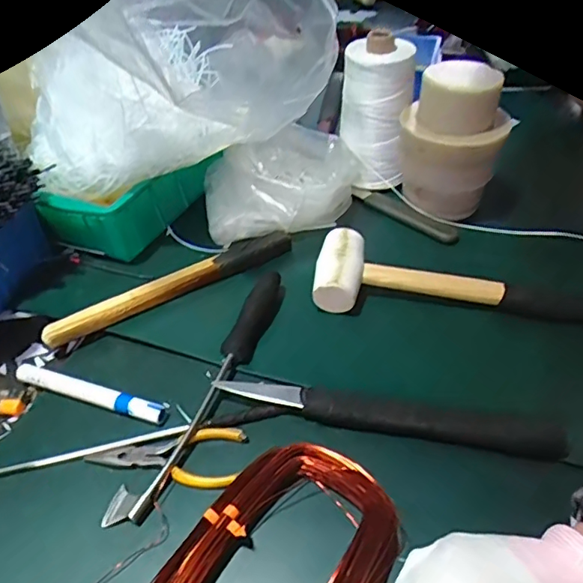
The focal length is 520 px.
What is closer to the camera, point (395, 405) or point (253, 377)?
point (395, 405)

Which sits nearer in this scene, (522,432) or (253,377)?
(522,432)

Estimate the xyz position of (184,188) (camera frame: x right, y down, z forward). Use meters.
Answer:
(-0.130, -0.125, 0.636)

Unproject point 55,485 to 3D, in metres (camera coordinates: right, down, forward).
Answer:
(-0.178, 0.147, 0.396)

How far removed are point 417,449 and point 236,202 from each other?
1.128 feet

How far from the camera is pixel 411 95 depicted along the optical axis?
59.3 cm

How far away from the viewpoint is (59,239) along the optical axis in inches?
23.77

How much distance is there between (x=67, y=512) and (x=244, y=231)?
1.094 ft

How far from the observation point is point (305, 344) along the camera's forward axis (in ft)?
1.683

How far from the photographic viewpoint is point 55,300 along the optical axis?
0.549 meters

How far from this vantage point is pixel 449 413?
405 millimetres

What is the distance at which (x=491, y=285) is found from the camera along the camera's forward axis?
1.590 feet

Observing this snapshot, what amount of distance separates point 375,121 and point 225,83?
244mm

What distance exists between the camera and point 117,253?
581 mm

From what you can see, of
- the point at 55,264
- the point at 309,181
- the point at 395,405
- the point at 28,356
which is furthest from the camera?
the point at 309,181

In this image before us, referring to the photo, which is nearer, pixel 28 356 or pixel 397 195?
pixel 28 356

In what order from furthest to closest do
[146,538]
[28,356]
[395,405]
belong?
[28,356], [395,405], [146,538]

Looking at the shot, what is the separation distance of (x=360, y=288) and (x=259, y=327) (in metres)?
0.102

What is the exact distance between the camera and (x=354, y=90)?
0.599m

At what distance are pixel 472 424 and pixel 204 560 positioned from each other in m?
0.213

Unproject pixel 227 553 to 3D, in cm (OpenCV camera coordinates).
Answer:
(-4.2, 17.1, 34.2)

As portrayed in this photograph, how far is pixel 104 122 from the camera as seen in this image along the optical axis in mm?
508

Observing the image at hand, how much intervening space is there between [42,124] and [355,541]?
504 mm
